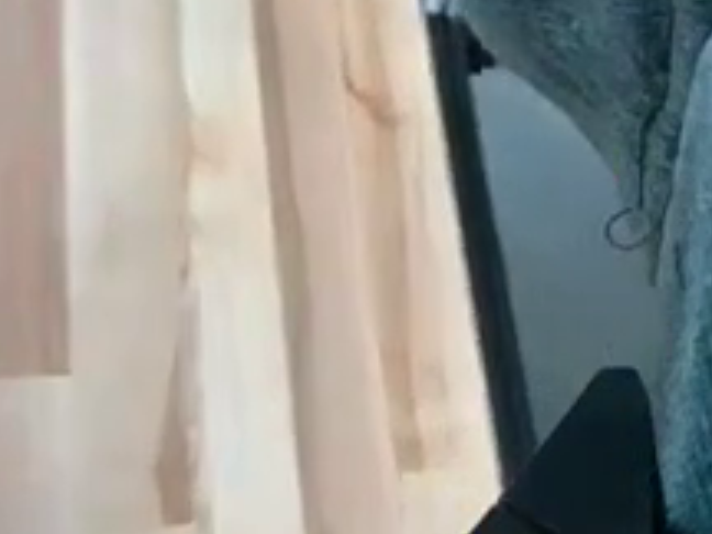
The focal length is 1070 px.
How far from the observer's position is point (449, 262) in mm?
539

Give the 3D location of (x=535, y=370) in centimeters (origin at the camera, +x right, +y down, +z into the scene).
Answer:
(9.2, 5.3, 53.5)

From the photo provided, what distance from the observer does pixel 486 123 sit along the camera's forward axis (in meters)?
0.586

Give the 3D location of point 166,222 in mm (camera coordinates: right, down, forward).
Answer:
(-81, -20, 501)

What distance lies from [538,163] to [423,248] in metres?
0.099

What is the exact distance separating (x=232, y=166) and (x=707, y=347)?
1.494ft

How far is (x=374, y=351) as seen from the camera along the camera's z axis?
1.662ft

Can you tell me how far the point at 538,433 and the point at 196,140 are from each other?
0.215 metres

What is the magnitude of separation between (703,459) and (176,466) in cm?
39.8

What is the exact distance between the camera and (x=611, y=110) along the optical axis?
0.093 metres

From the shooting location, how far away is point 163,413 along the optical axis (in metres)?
0.466

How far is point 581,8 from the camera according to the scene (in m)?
0.091

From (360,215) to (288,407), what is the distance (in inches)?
4.12

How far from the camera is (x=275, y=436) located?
476 millimetres

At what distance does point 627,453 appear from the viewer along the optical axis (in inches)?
3.22

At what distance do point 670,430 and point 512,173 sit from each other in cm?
50.9

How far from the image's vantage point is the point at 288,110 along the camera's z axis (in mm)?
545

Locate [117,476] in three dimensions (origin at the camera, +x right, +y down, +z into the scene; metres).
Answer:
(-0.091, 0.083, 0.450)
